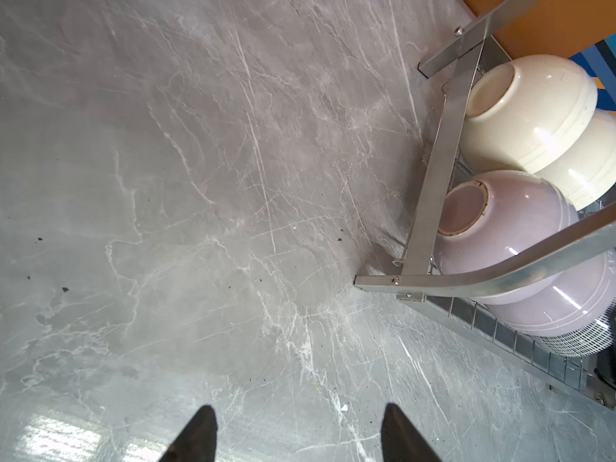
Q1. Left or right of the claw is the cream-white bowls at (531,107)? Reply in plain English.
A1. In the photo, the cream-white bowls at (531,107) is found to the right of the gripper.

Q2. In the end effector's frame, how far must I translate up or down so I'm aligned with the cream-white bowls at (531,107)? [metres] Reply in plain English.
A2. The gripper's vertical error to the cream-white bowls at (531,107), expressed in its own frame, is 0.075 metres up.

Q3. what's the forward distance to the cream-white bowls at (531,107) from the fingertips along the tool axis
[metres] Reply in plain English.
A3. The gripper's remaining advance to be level with the cream-white bowls at (531,107) is 0.216 metres.

